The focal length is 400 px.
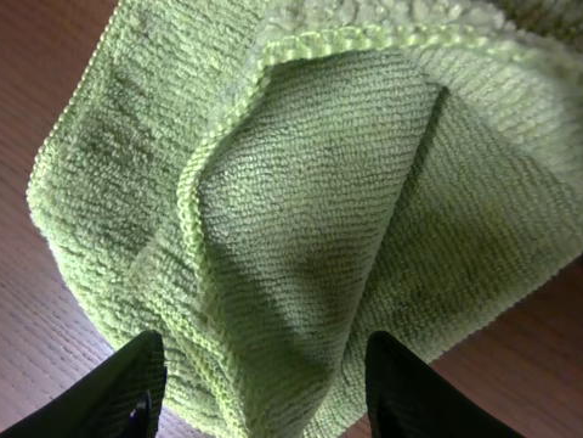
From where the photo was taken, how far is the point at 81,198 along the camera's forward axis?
0.352 feet

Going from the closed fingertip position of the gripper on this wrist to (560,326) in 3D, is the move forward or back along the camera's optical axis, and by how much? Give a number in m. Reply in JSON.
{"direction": "forward", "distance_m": 0.022}

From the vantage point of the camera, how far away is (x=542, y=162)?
93 millimetres

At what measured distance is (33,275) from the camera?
139 millimetres

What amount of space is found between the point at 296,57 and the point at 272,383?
2.97 inches

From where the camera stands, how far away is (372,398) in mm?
91

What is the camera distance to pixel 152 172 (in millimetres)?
112

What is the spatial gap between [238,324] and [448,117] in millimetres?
72

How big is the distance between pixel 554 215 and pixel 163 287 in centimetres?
9.8

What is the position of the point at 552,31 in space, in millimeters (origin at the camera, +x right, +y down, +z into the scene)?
(59, -43, 93)

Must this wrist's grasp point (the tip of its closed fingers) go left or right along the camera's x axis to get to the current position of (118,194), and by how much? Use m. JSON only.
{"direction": "left", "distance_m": 0.042}

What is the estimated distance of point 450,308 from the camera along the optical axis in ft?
0.359

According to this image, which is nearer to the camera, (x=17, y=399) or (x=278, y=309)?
(x=278, y=309)

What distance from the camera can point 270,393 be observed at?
9.7cm

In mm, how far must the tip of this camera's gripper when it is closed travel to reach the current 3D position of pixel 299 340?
12

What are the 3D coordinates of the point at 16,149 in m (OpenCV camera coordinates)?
(-0.098, -0.025, 0.132)

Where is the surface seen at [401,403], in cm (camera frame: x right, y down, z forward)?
(2.0, 3.3, 7.3)

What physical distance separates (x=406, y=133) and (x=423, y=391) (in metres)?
0.056

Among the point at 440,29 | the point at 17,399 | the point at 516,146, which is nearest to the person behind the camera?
the point at 440,29

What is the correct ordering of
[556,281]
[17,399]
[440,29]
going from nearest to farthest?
1. [440,29]
2. [556,281]
3. [17,399]

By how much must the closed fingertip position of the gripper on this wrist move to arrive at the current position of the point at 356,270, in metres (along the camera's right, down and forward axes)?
(0.024, -0.021, 0.006)

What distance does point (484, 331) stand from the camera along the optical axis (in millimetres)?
120

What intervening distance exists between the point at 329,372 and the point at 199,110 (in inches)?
3.20

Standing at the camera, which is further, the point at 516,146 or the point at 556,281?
the point at 556,281

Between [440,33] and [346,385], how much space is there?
89mm

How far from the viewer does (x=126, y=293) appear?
0.111 meters

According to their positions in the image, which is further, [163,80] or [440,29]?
[163,80]
